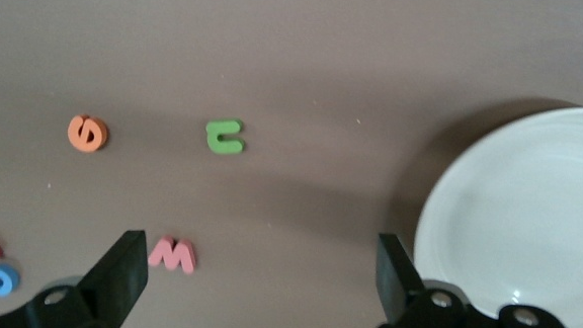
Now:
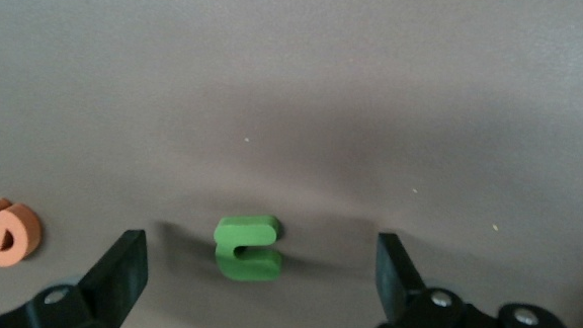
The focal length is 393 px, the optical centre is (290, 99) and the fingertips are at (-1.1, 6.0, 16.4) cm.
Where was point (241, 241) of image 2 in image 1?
[221, 131]
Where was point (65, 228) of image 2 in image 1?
[121, 130]
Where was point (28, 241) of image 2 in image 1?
[102, 138]
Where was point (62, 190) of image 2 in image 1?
[118, 109]
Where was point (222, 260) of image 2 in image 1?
[210, 142]
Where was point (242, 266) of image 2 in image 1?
[221, 145]
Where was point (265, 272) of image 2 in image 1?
[234, 148]
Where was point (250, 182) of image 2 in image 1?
[224, 100]
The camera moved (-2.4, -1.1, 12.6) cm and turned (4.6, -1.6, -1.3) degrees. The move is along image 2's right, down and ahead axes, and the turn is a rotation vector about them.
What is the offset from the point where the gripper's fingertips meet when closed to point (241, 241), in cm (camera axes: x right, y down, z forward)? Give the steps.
In image 1: (221, 131)
Lens distortion: small
Corrected for the turn = (221, 131) rotated by (-4.6, 1.6, 1.3) degrees = (231, 161)
Parallax in y = 161 - 241 = -80 px
Pixels from centre = 161 - 99 = 62 px
Depth = (focal length × move down - pixels from centre × move ahead) / parallax = (393 × (-1.1) - 62 × 12.6) / (-80) = (-432.3 - 781.2) / (-80) = -1213.5 / (-80) = 15.2 cm
Right of the camera = (x - centre x) × depth / focal length = (241 - 290) × 15.2 / 393 = -1.9 cm
Down from the camera = (y - centre y) × depth / focal length = (241 - 99) × 15.2 / 393 = 5.5 cm
From the fingertips = (right, down, depth) - fingertips = (-1.9, 5.5, 15.2) - (-1.1, 6.0, 16.4) = (-0.8, -0.5, -1.2) cm
If I closed now, would that point be between the fingertips? yes
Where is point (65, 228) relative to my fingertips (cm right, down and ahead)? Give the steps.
In image 1: (121, 130)
Lens distortion: small
Corrected for the turn = (121, 130) rotated by (-4.6, 1.6, 1.3) degrees = (131, 158)
Parallax in y = 158 - 228 = -70 px
Pixels from centre = 158 - 99 = 59 px
Depth = (focal length × move down - pixels from centre × move ahead) / parallax = (393 × (-1.1) - 59 × 12.6) / (-70) = (-432.3 - 743.4) / (-70) = -1175.7 / (-70) = 16.8 cm
Right of the camera = (x - centre x) × depth / focal length = (65 - 290) × 16.8 / 393 = -9.6 cm
Down from the camera = (y - centre y) × depth / focal length = (228 - 99) × 16.8 / 393 = 5.5 cm
From the fingertips = (right, down, depth) - fingertips = (-9.6, 5.5, 16.8) - (-1.1, 6.0, 16.4) = (-8.5, -0.5, 0.4) cm
If I closed now, would that point be between the fingertips? no
